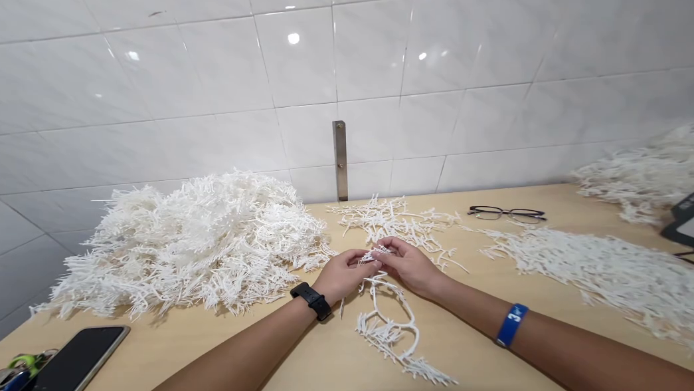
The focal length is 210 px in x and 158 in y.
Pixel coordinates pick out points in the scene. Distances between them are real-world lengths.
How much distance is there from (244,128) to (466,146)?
1.980 feet

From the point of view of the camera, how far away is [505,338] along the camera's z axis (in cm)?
26.0

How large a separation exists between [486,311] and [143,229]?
564 millimetres

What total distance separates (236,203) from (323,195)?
1.206 ft

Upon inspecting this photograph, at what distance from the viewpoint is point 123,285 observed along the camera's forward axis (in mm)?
241

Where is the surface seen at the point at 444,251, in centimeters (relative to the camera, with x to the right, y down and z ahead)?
(19.2, 14.9, 44.4)

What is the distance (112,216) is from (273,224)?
0.283 meters

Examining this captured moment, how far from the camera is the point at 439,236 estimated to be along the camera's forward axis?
1.625 feet

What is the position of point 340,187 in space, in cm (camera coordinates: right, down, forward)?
(-2.5, -3.2, 66.7)

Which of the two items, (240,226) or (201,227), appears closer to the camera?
(201,227)

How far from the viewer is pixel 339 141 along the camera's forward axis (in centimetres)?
57.1

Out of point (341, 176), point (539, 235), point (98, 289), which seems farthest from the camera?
point (341, 176)

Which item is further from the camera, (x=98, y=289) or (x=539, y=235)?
(x=539, y=235)

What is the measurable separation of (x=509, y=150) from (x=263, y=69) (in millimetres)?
701

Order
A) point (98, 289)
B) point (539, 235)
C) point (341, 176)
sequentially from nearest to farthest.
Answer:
point (98, 289) < point (539, 235) < point (341, 176)

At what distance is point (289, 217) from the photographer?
414 millimetres

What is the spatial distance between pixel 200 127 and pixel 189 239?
0.406m

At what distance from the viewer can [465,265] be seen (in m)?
0.412

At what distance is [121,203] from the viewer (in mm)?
349

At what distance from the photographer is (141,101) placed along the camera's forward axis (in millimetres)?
441

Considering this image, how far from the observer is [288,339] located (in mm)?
234

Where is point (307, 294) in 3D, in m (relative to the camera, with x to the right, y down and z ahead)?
(-0.054, 0.179, 0.269)
